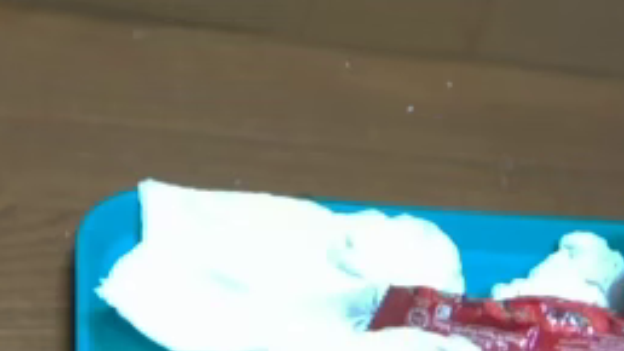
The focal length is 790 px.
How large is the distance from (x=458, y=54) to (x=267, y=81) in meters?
0.196

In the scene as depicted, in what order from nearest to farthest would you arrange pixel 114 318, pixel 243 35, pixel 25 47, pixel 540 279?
pixel 114 318
pixel 540 279
pixel 25 47
pixel 243 35

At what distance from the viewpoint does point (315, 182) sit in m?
0.466

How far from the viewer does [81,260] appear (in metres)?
0.331

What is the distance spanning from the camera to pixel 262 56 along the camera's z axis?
0.595 meters

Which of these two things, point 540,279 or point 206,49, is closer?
point 540,279

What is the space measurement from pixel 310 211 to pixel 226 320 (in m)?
0.103

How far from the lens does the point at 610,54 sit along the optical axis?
0.718 meters

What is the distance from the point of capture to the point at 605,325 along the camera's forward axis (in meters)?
0.365

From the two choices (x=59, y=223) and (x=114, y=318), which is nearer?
(x=114, y=318)

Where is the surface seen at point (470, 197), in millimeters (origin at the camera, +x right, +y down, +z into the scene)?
(90, 12, 499)

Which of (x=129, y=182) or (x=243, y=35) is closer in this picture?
(x=129, y=182)

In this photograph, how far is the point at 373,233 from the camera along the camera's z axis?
1.304ft

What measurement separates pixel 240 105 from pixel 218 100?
15 millimetres

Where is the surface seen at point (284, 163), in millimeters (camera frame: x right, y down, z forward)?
(-18, -7, 476)

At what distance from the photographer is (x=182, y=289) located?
321mm

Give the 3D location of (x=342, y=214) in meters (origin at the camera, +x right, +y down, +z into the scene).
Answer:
(0.013, 0.019, 0.414)

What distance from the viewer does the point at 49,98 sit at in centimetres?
46.8

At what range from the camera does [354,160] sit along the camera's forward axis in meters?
0.500

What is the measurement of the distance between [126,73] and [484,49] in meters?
0.313

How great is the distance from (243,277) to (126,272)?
59 millimetres

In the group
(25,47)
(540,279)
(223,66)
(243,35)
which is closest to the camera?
(540,279)

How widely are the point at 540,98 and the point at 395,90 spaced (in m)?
0.125
